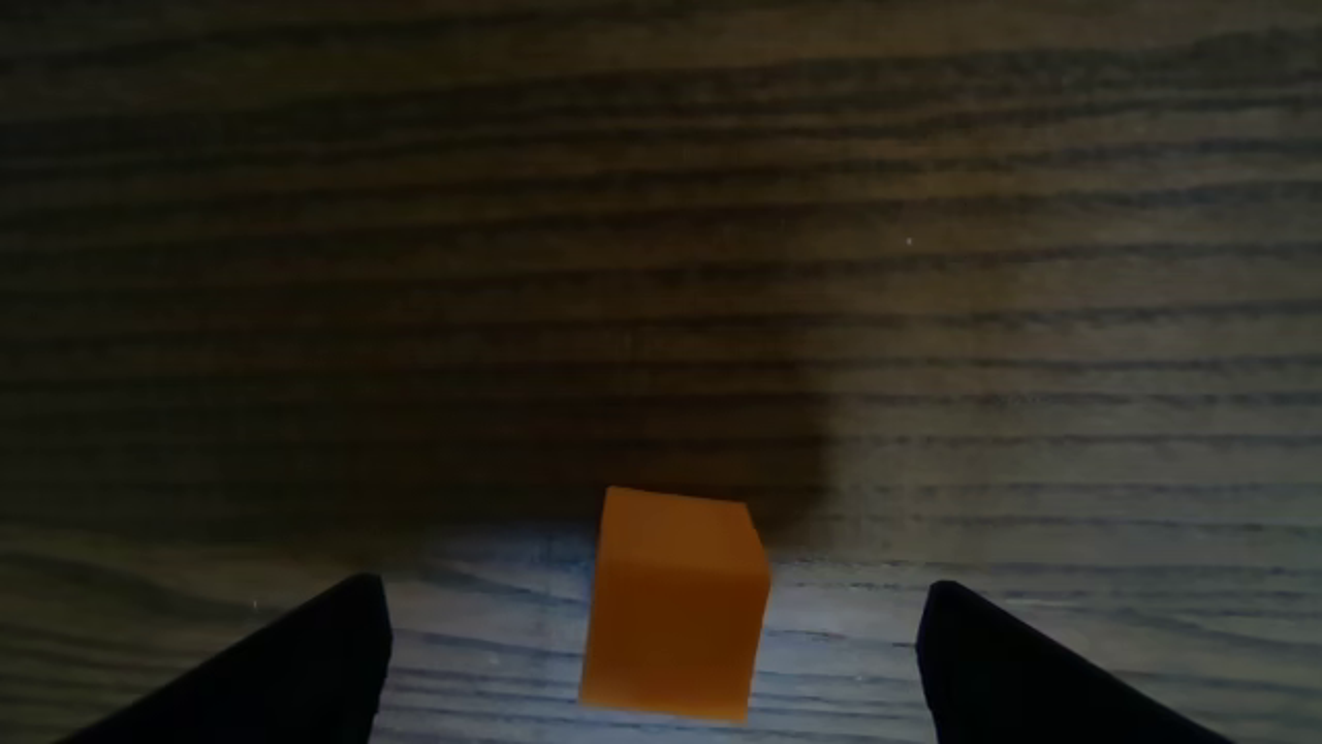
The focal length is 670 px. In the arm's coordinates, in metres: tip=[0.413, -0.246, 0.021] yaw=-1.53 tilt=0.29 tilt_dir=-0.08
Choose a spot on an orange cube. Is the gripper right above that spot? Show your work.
Orange cube: at (672, 600)
Spot straight below the gripper: (649, 616)
Gap right in the image ≈ 0.004 m
Gap up in the image ≈ 0.003 m
Image right, in the arm's axes = (cos(yaw), sin(yaw)) = (cos(-1.53), sin(-1.53)) = (0.041, -0.999)
Image up, in the arm's axes = (-sin(yaw), cos(yaw)) = (0.999, 0.041)
Move = gap right · image right + gap up · image up = 0.004 · (0.041, -0.999) + 0.003 · (0.999, 0.041) = (0.003, -0.004) m
New position = tip + move = (0.413, -0.246) + (0.003, -0.004) = (0.416, -0.250) m
Distance to move = √(0.003² + (-0.004)²) = 0.005 m
Lined up (within 0.02 m)? 0.005 < 0.02, so yes
